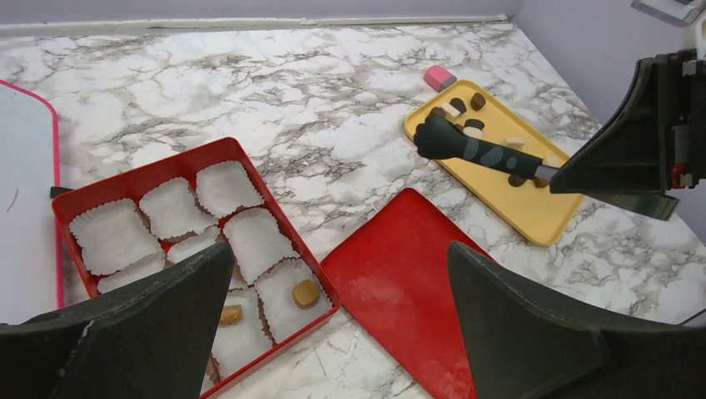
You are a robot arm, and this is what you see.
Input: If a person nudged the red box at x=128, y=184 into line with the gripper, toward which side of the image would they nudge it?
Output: right
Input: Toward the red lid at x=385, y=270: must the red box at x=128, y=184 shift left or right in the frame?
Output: right
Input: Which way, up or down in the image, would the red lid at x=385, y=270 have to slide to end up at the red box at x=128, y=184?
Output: up
